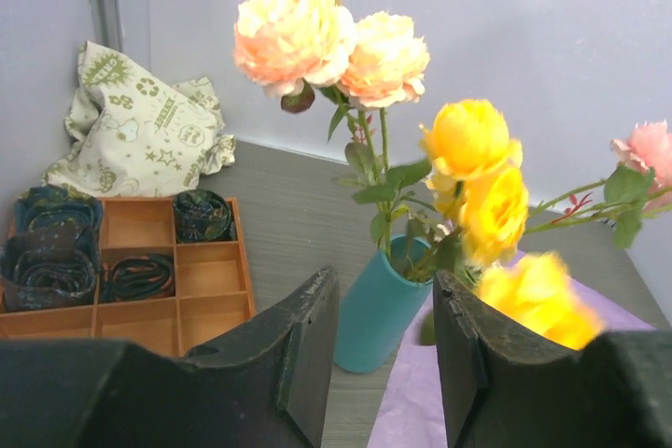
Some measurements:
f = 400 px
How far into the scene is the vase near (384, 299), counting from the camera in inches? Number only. 17.5
